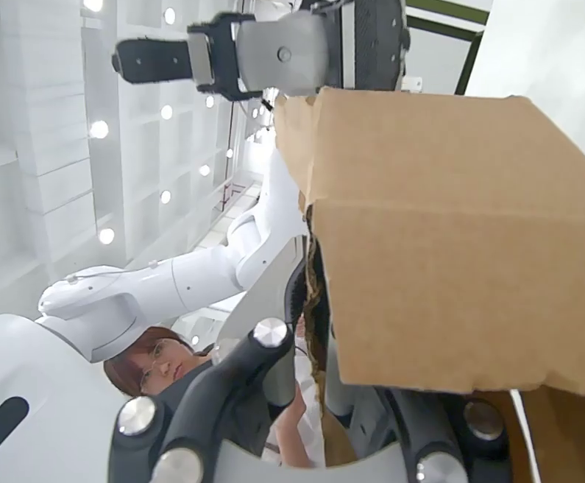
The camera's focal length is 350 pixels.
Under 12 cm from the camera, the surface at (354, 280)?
yep

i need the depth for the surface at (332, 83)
approx. 19.5 cm

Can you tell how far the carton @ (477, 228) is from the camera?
approx. 6.5 cm

